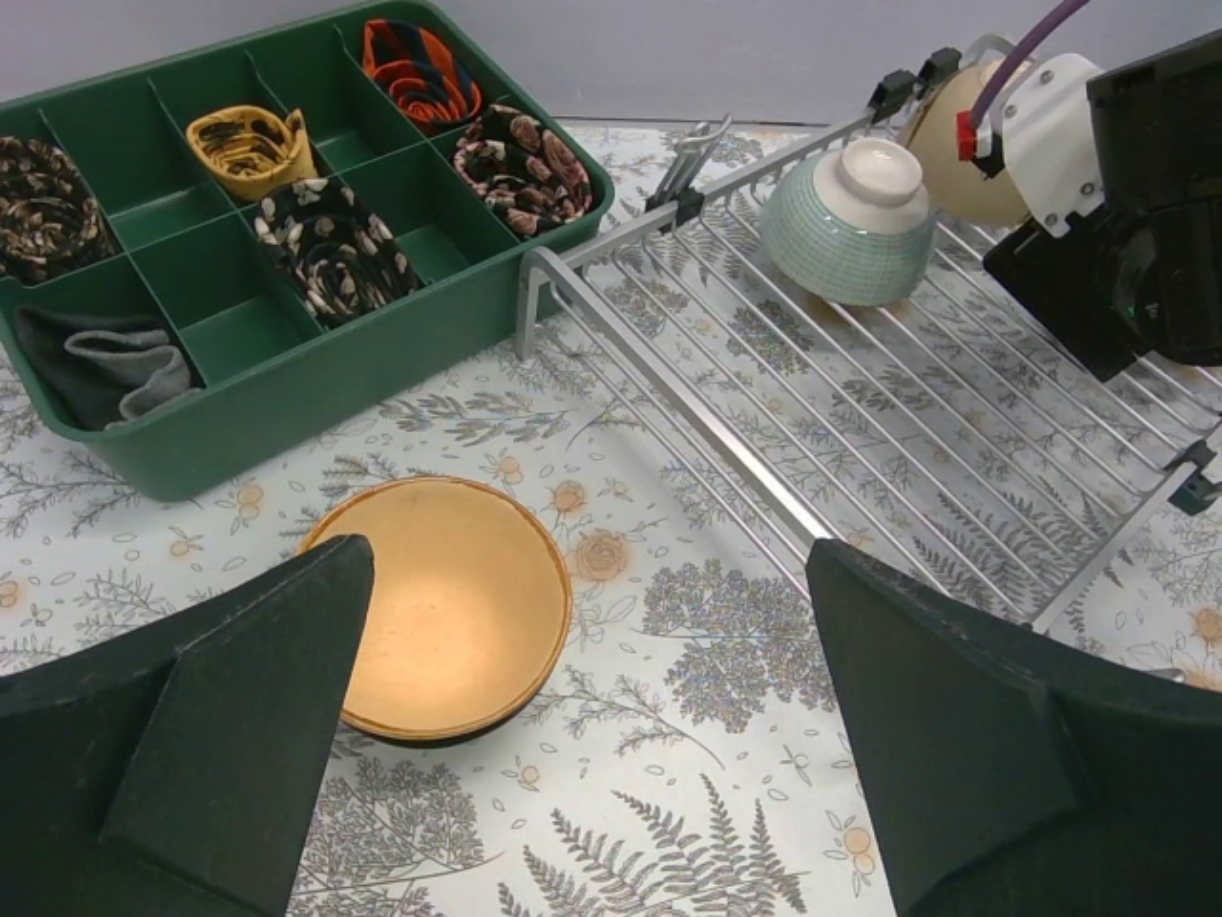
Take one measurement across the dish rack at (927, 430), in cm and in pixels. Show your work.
True size ≈ 31.1 cm
Edge pixels: (664, 182), (1094, 577)
Apparent size = sqrt((1094 - 664)^2 + (577 - 182)^2) = 584 px
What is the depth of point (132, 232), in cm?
46.1
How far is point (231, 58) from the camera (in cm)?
44.6
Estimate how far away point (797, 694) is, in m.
0.378
